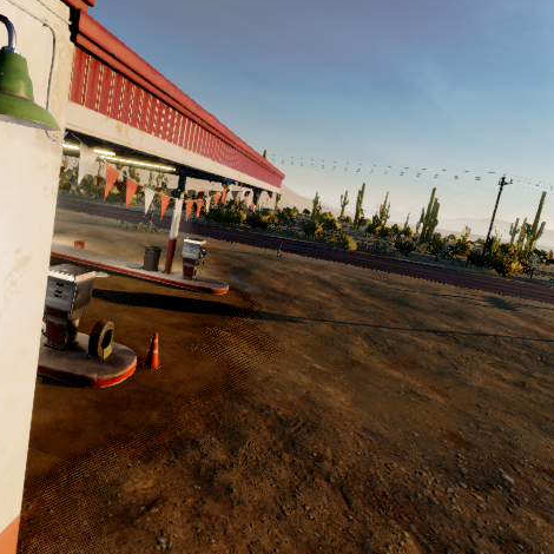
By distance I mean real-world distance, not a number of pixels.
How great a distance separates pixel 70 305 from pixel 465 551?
6.83m

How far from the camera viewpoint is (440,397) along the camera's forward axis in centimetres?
918

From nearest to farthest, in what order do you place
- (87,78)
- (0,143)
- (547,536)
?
(0,143)
(87,78)
(547,536)

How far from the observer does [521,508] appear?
6.16 meters

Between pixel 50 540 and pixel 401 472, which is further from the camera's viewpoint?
pixel 401 472

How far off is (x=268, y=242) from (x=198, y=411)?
21.8m

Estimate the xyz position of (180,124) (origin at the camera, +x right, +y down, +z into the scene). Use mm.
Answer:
(-1238, -1960, 4559)

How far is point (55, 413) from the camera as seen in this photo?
5635 mm

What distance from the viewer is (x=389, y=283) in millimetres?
20645

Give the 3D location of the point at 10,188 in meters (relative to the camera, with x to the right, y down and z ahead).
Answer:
(-1.71, -0.57, 2.21)

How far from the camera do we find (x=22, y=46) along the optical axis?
6.64 feet

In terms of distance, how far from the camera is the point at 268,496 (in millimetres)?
5126

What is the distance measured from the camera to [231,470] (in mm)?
5401

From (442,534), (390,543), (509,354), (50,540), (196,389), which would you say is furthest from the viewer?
(509,354)

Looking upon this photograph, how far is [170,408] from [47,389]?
205cm

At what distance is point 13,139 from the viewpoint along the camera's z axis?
214cm

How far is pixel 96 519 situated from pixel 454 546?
14.0ft

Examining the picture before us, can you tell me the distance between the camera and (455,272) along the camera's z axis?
2959 centimetres

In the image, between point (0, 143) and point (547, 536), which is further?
point (547, 536)

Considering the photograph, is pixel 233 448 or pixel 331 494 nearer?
pixel 331 494

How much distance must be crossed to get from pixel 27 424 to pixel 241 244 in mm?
21867

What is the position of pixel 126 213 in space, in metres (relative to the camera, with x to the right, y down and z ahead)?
(-12.56, -5.29, 29.84)

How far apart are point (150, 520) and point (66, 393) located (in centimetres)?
286
